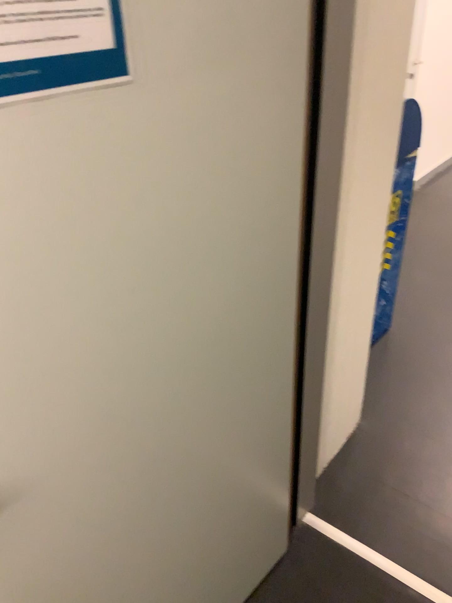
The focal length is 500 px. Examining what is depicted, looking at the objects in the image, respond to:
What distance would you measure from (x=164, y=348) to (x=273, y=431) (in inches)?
18.9

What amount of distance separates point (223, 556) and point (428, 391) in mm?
1273

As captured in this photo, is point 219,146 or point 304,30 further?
point 304,30

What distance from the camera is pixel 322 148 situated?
98 centimetres

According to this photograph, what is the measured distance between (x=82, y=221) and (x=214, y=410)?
1.57ft

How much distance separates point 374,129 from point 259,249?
22.9 inches

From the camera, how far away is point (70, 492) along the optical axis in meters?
0.72

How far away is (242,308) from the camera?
90cm

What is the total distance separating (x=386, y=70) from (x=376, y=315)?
1161mm

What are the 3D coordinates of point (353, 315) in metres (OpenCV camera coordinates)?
(0.39, 0.06, 1.50)

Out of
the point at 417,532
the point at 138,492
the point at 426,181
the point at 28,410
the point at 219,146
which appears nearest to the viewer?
the point at 28,410

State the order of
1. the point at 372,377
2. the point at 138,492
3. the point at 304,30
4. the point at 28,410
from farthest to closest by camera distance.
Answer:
the point at 372,377 > the point at 138,492 > the point at 304,30 > the point at 28,410

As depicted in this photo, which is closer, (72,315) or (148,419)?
(72,315)

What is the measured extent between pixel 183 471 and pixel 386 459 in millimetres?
1114

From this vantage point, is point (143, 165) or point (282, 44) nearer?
point (143, 165)

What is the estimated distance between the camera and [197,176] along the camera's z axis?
709mm

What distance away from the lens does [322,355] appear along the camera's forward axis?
1.28 m

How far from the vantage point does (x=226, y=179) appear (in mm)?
757

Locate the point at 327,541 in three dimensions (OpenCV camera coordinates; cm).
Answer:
(31, 74, 151)

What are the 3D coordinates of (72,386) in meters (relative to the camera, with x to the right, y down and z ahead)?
(-0.20, 0.12, 0.66)

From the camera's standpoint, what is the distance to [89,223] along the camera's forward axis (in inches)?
24.0

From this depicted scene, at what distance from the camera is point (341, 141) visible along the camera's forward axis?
1018 mm

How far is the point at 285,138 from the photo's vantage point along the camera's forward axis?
870 mm
